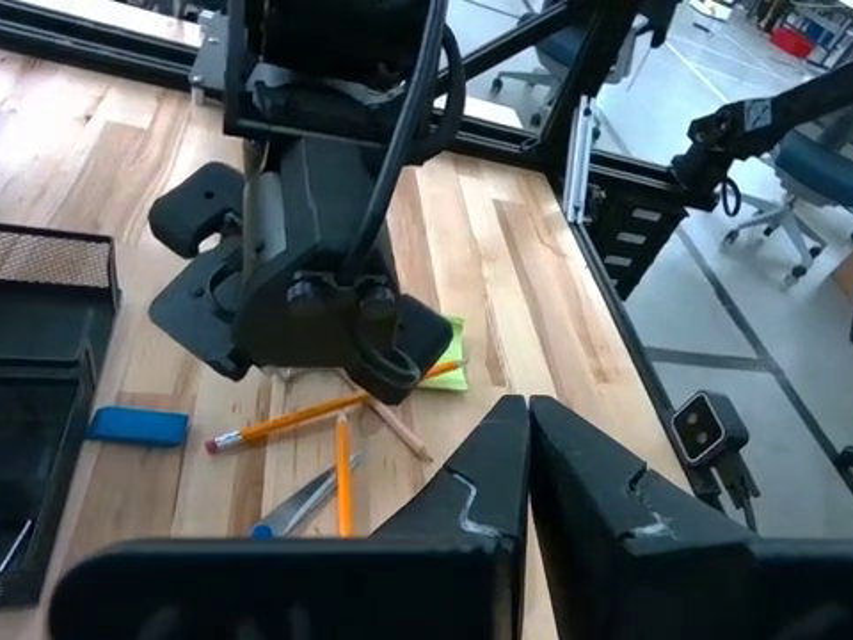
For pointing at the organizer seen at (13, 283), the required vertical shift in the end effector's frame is down.
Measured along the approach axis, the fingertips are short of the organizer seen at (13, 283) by 24.5 cm.
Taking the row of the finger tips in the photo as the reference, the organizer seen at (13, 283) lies above it.
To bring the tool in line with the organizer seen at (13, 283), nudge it left.
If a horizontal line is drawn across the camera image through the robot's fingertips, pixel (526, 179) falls above it.
